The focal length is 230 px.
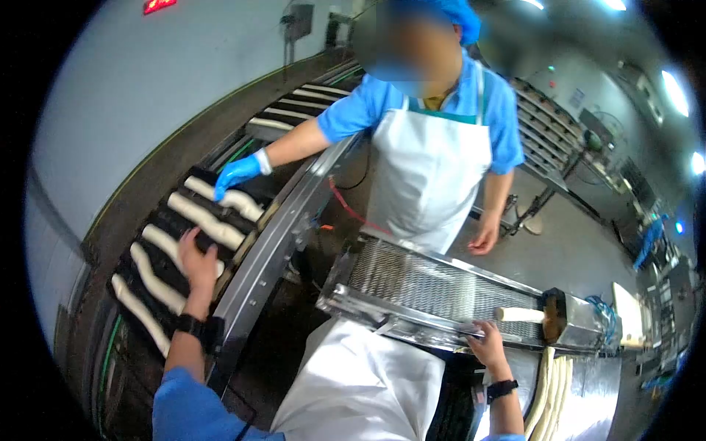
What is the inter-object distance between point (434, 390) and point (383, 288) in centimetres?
37.5

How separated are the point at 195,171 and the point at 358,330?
813 mm

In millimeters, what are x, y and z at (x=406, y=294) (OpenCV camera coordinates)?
(102, 195, 590)

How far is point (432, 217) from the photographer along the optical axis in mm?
740

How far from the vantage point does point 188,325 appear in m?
0.30

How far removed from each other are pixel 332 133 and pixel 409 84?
0.25 metres

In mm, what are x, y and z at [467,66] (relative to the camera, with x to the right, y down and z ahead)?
(262, -417, 452)

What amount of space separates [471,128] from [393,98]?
21.8 cm

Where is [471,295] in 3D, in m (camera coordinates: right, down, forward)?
(0.315, 0.224, 0.624)

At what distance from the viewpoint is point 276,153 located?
0.58 m

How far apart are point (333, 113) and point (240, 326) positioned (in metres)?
0.61

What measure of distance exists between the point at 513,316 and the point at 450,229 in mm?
426

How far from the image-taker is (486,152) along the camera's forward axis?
55.9cm

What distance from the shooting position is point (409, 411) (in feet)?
1.39

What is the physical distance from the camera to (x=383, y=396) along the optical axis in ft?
1.49

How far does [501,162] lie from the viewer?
58.5 centimetres

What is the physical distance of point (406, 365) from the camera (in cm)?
61.1

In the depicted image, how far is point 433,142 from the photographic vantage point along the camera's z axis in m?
0.54
